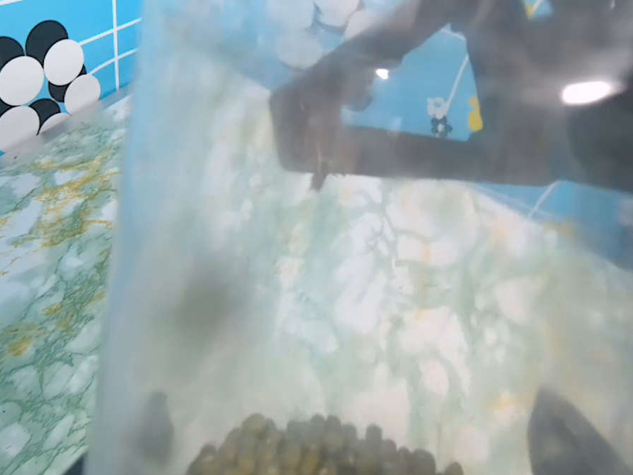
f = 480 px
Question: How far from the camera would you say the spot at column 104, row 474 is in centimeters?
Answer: 8.2

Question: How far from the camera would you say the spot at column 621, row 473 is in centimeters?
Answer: 22.2

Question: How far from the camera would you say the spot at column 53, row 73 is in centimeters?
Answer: 57.8

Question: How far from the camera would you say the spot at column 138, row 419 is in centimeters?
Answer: 10.3

